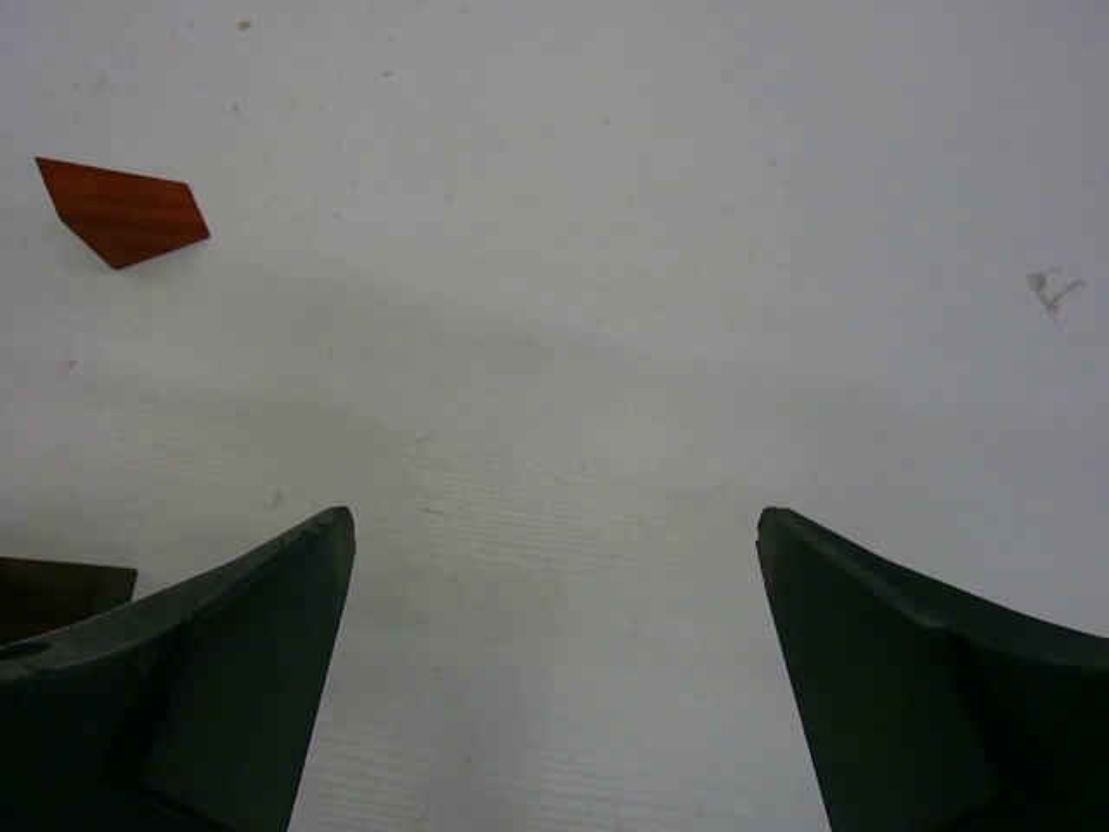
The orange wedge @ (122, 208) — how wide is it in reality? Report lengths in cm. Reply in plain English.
A gripper closing on the orange wedge @ (122, 208) needs an opening of about 3.8 cm.

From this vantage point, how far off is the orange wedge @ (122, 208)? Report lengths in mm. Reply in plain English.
Looking through the camera, the orange wedge @ (122, 208) is about 268 mm away.

